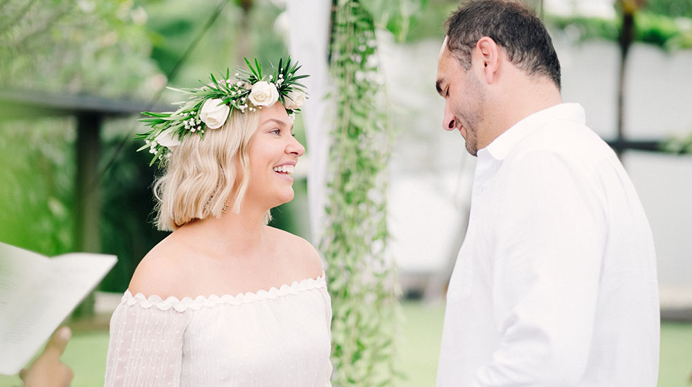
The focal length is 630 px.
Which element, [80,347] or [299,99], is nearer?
[299,99]

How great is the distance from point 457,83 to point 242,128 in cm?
58

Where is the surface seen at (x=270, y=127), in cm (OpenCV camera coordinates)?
(-20, -17, 166)

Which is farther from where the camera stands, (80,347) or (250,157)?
(80,347)

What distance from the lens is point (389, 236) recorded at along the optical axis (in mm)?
2518

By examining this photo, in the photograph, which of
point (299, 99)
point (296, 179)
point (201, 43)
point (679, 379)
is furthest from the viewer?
point (201, 43)

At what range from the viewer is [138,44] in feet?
26.9

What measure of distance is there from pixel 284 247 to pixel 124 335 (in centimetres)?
53

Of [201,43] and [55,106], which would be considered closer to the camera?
[55,106]

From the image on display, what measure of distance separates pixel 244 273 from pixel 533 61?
0.88 meters

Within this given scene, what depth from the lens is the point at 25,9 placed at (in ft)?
6.48

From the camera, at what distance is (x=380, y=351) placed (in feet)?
8.26

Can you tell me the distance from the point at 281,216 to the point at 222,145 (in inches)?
285

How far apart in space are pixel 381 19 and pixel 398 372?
4.61ft

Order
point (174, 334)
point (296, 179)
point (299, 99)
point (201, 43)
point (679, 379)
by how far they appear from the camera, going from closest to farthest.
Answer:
point (174, 334) < point (299, 99) < point (679, 379) < point (296, 179) < point (201, 43)

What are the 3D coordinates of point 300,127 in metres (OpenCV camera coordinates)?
(-0.82, -1.19, 11.27)

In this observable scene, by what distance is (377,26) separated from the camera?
2.42 m

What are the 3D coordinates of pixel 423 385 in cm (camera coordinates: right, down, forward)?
(69, 172, 560)

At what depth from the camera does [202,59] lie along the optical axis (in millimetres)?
12656

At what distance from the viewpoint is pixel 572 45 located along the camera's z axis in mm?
9789

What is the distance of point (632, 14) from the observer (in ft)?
25.6

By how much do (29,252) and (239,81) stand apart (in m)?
0.78

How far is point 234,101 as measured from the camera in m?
1.63
